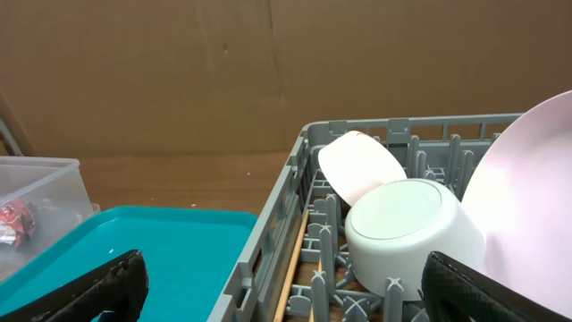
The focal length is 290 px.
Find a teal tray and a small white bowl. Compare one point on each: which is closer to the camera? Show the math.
Teal tray: pixel (189, 241), depth: about 39.9 cm
Small white bowl: pixel (407, 220), depth: about 22.4 cm
Compare the depths: 22.4 < 39.9
Closer to the camera: small white bowl
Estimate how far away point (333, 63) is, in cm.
54.3
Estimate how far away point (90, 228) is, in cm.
45.0
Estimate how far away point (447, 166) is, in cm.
44.4
